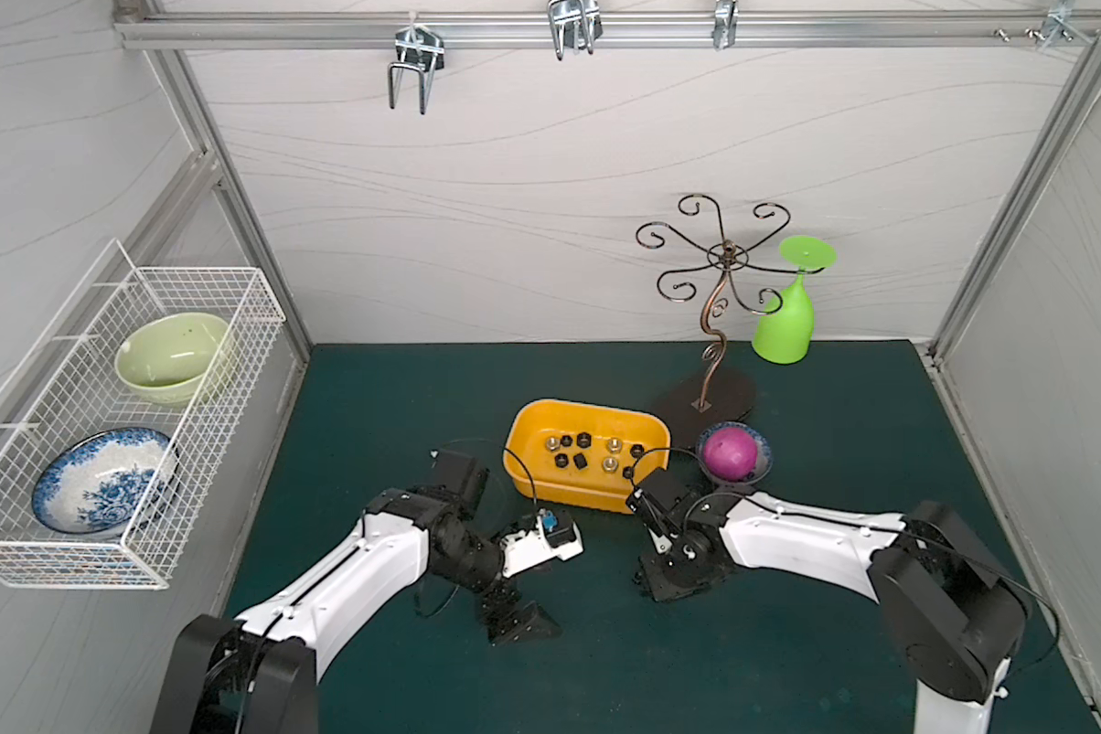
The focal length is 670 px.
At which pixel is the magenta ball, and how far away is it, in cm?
(730, 452), 100.4 cm
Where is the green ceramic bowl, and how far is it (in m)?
(165, 362), 0.727 m
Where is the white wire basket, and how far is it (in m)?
(85, 469), 0.644 m
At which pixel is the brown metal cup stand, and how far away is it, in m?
(729, 260), 0.903 m
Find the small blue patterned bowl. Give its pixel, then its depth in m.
(732, 452), 1.001 m
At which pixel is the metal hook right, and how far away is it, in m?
(1058, 26), 0.784 m
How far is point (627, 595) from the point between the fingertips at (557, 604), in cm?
14.9
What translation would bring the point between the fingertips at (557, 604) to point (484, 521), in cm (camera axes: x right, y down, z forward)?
-7.7, -11.4, -7.3
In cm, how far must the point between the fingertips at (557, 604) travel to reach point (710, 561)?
22.4
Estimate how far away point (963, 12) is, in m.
0.83
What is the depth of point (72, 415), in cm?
67.7
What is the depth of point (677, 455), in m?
1.03
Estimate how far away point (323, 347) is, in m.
1.25
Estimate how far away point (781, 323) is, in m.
0.94
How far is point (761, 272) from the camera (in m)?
0.92
